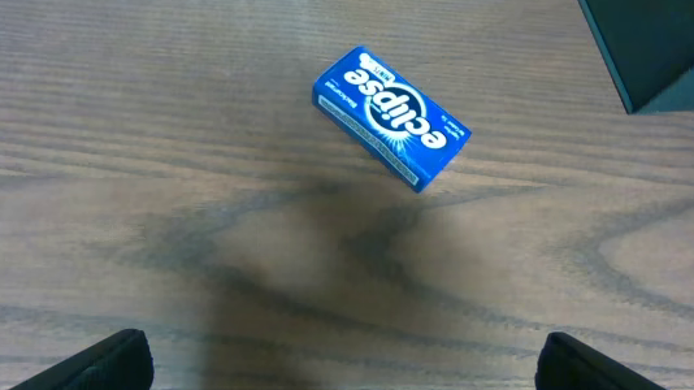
To aim straight at the blue Eclipse gum box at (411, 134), how far up or down in the gripper's frame should the gripper travel (centimeters)?
1.2 cm up
Which way to the blue Eclipse gum box from the tool tip, left or right?
A: left B: right
B: right
How far is the blue Eclipse gum box in front of your fingers, counting only the gripper's forward direction?
A: 6.6 cm B: 13.0 cm C: 3.4 cm
B: 13.0 cm
